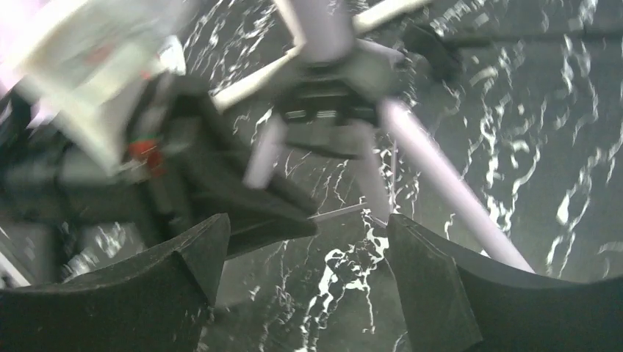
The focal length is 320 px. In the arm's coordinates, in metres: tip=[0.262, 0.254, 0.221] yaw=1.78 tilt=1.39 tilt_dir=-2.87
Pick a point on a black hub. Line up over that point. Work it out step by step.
Black hub: at (330, 94)
Where the gripper would land: (367, 290)
Offset right in the image ≈ 0.028 m (as if seen from straight overhead; perspective puts the point's pixel left of the landing spot)
Offset up in the image ≈ 0.036 m
Image right, in the arm's axes = (cos(yaw), sin(yaw)) = (cos(1.78), sin(1.78)) = (-0.208, 0.978)
Image up, in the arm's axes = (-sin(yaw), cos(yaw)) = (-0.978, -0.208)
Move = offset right * image right + offset up * image up = 0.028 * (-0.208, 0.978) + 0.036 * (-0.978, -0.208) = (-0.041, 0.020) m
Goal = tip + move = (0.262, 0.254) + (-0.041, 0.020) = (0.221, 0.274) m
Distance to move = sqrt((-0.041)^2 + 0.020^2) = 0.046 m
Lined up before moving (within 0.02 m)? 0.046 >= 0.02, so no
